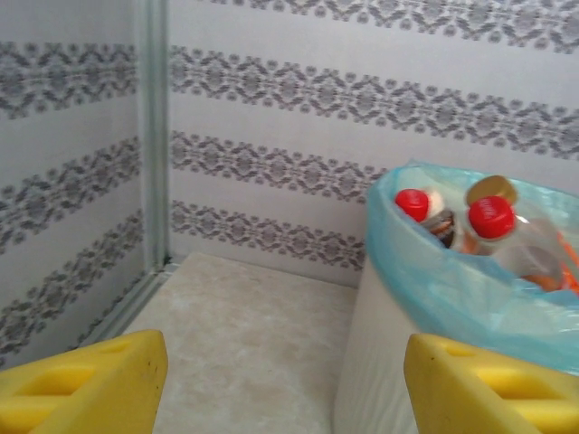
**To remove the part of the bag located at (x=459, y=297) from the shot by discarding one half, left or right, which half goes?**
right

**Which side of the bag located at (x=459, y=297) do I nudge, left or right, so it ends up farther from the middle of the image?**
left

